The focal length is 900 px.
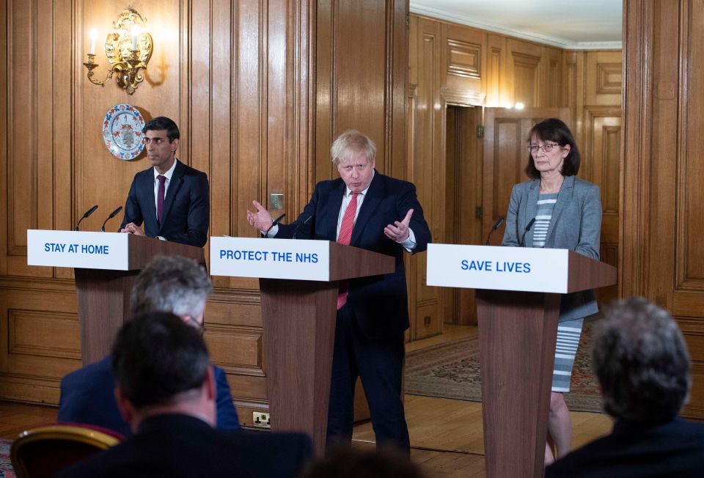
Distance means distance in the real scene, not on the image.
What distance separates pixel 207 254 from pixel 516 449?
2.89 metres

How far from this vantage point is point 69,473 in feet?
4.56

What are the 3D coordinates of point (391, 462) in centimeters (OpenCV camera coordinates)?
(4, 23, 91)

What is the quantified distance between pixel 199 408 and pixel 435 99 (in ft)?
26.7

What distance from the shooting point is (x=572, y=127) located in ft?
36.8

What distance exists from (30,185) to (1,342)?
111 cm

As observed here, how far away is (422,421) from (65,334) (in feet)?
7.89

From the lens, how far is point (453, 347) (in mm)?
8711

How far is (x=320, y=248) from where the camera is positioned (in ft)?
10.8

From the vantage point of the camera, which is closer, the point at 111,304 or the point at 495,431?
the point at 495,431

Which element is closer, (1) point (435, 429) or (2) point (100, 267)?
(2) point (100, 267)

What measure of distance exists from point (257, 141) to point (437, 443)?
2.03 metres

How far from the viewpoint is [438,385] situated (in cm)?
677

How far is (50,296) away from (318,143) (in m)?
2.18

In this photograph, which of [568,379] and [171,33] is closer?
[568,379]

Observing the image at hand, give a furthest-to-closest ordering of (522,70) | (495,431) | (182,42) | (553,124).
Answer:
(522,70) → (182,42) → (553,124) → (495,431)

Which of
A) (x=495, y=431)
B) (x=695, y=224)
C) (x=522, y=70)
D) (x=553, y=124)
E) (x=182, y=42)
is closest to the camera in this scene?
(x=495, y=431)

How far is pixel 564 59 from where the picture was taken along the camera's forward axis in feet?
37.8

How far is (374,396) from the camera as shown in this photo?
12.9ft

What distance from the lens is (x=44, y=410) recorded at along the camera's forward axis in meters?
5.86

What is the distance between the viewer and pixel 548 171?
3.72 m

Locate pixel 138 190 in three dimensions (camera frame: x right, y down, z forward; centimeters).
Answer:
(-111, -25, 468)

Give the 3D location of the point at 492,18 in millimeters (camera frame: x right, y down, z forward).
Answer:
(1567, -2459, 10023)
